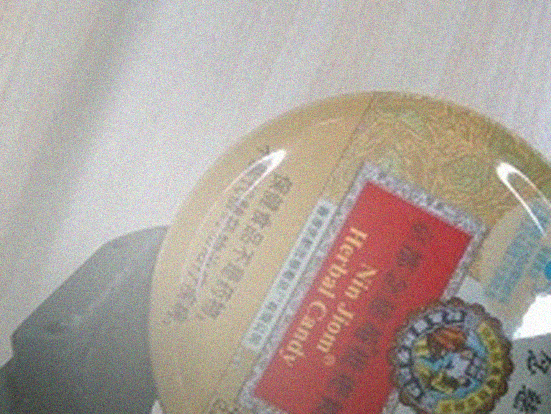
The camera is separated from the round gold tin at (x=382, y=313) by 7.6 cm.
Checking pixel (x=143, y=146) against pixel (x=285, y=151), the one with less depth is pixel (x=285, y=151).
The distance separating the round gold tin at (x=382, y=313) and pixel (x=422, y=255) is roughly 1.0 cm.
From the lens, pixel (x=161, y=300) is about 8.1 cm away.
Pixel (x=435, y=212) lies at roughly 7.6 cm from the camera.
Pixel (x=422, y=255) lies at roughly 7.5 cm from the camera.
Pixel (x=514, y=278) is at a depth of 7.4 cm.
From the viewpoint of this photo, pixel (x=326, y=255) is 7.7 cm away.
